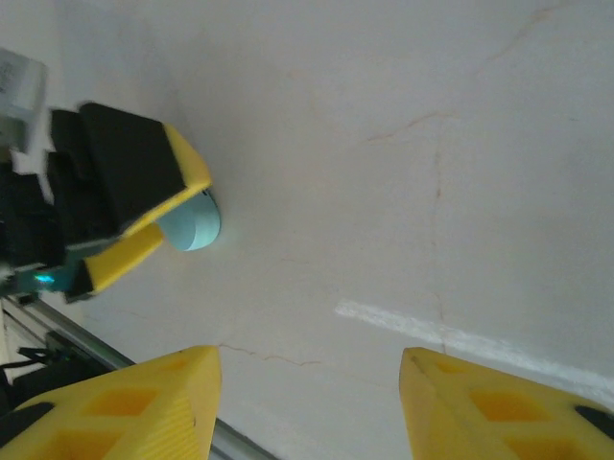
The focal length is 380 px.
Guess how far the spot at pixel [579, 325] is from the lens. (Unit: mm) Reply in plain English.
Looking through the camera, the spot at pixel [579, 325] is about 143 mm away.

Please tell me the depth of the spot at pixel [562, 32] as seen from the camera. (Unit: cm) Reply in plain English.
From the viewpoint of this photo, the spot at pixel [562, 32] is 13.5 cm away.

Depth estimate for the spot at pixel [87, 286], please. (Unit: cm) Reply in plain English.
The distance from the camera to the spot at pixel [87, 286] is 23.8 cm.

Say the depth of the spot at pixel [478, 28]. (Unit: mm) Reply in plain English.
From the lens, the spot at pixel [478, 28] is about 151 mm away.

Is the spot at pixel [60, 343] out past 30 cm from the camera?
yes

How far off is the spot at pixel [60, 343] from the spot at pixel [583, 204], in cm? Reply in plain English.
Straight-line distance, the spot at pixel [583, 204] to the spot at pixel [60, 343]: 54.3 cm.

